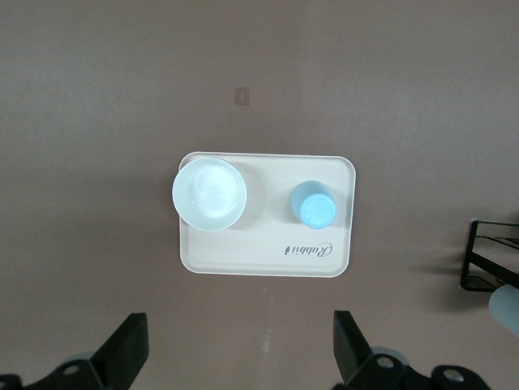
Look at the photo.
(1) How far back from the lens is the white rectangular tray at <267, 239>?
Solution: around 0.575 meters
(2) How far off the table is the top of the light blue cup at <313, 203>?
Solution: around 0.091 meters
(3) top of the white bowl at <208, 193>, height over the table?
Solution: around 0.056 meters
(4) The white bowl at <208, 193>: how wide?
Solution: around 0.118 meters
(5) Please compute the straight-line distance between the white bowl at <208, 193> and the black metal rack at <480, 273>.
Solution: around 0.522 meters
